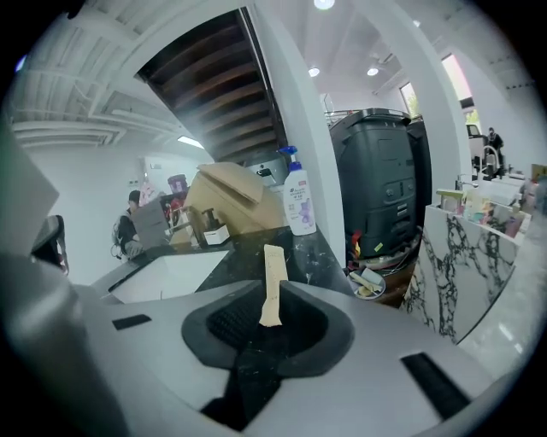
Determine the distance from the spot at pixel x=302, y=115 to the spot at pixel x=246, y=147. Use m. A rough figure will do.
Answer: around 1.79m
Determine the distance from the spot at pixel x=329, y=268 to the spot at pixel x=183, y=257. Use m. A rough figure will do.
Answer: around 0.50m
Determine the distance from the spot at pixel x=218, y=177 to the spot at pixel x=262, y=242. Use m. A rough figure will do.
Answer: around 0.27m
Say the depth of the spot at pixel x=246, y=147. Use m. A rough figure will do.
Answer: around 2.13m
How far into the scene is the spot at pixel x=329, y=268, counting from the camera? Use m. A rough figure will do.
Answer: around 0.22m
Depth of the spot at pixel x=302, y=115 minus depth of the spot at pixel x=218, y=177? Use m. A rough figure will do.
Answer: around 0.18m
Distance from camera to the spot at pixel x=171, y=224 minus distance to the spot at pixel x=183, y=257: what is it? Use m. A rough figure will do.
Answer: around 0.32m
